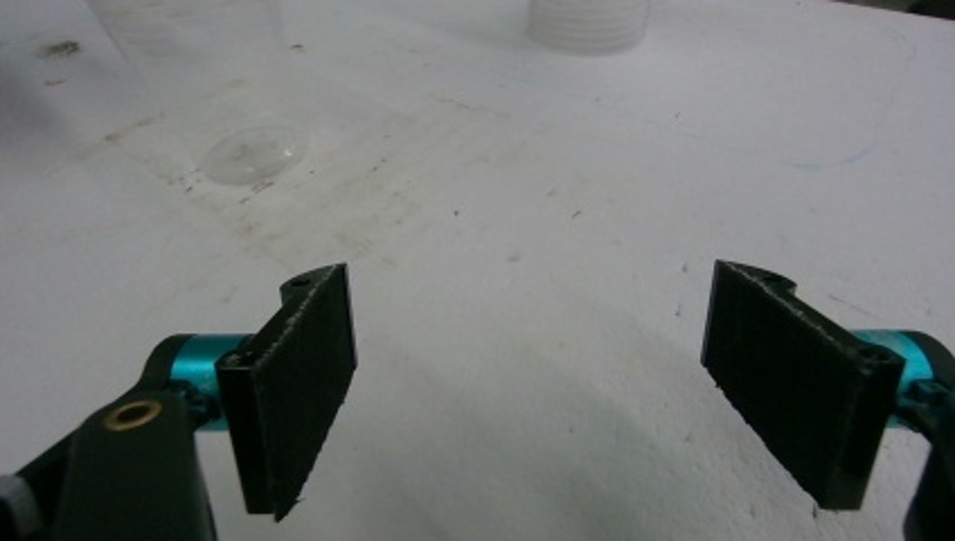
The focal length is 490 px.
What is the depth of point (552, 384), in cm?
13.2
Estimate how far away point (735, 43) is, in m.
0.28
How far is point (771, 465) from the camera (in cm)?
11.5
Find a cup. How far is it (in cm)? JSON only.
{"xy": [582, 28], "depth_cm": 26.3}
